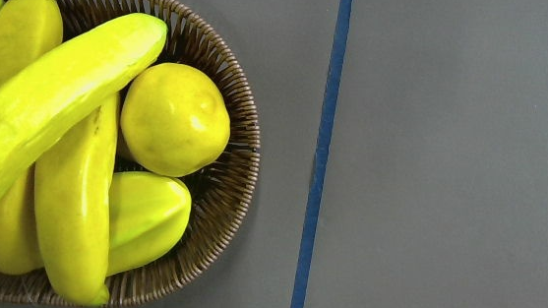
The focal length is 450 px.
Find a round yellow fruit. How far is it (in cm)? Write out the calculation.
Position in the image: (171, 117)
Endpoints: (152, 67), (194, 171)
Size in pixels = √((194 - 152)² + (171 - 67)²) = 112 px
Physical size ≈ 7.4 cm
Distance from the camera = focal length × physical size / size in pixels = 450 × 7.4 / 112 = 29.7 cm
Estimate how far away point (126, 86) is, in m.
0.302
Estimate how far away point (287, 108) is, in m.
0.358
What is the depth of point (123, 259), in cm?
30.3
